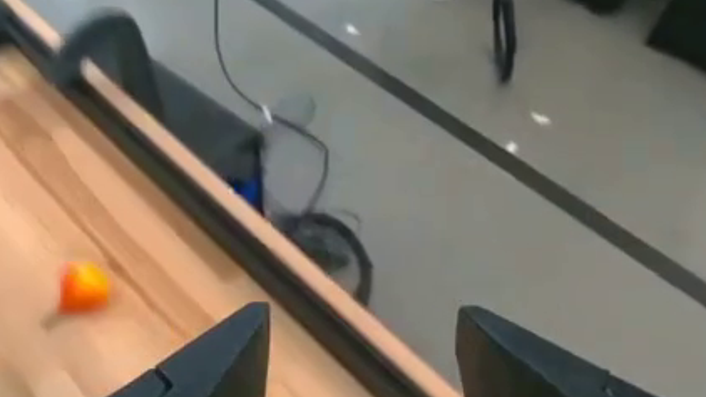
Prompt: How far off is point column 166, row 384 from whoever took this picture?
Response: 67 millimeters.

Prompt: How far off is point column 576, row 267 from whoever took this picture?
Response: 1466 millimeters.

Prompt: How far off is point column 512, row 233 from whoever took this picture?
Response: 1509 millimeters.

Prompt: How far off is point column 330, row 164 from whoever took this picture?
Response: 1597 millimeters.

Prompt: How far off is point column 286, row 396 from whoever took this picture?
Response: 337 millimeters.

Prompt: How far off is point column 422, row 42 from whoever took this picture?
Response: 1961 millimeters.

